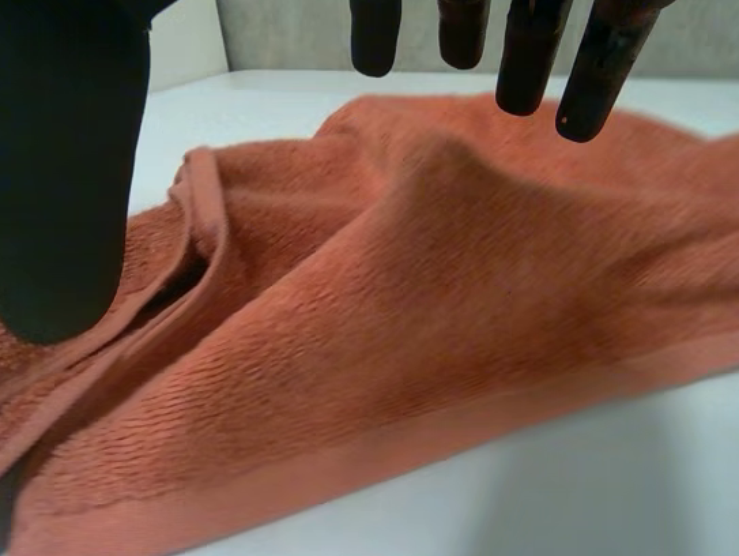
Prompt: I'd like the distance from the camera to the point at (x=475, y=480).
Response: around 0.183 metres

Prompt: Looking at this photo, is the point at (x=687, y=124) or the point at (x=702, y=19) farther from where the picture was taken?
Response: the point at (x=702, y=19)

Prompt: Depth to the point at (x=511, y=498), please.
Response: around 0.177 metres

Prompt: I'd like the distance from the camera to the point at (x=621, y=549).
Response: around 0.162 metres

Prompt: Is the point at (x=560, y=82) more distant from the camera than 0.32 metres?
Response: yes

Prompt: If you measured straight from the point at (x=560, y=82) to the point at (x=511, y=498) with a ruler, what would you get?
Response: around 0.570 metres

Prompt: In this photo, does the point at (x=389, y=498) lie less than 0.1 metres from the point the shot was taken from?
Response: no

